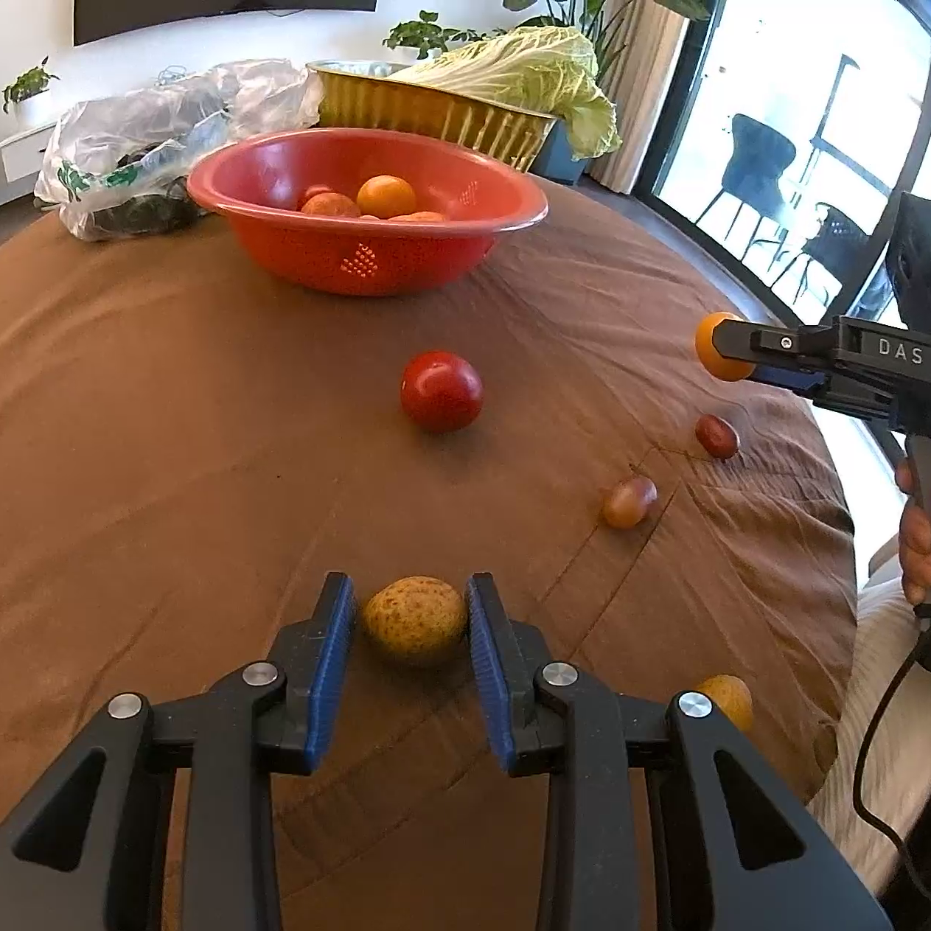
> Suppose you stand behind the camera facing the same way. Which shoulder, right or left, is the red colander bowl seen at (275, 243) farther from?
right
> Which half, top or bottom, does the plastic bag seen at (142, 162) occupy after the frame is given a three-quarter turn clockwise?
bottom
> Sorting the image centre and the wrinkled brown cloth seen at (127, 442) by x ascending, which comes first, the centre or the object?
the object
